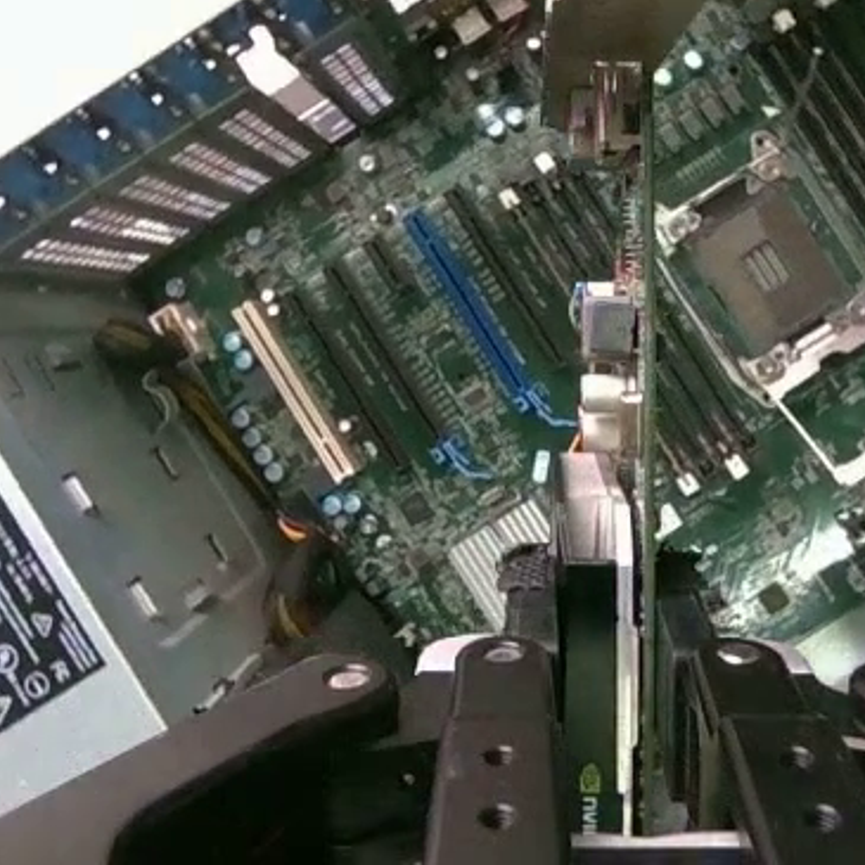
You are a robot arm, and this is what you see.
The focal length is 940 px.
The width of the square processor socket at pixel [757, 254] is 4.8cm.
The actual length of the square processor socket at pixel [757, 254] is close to 6.9cm.
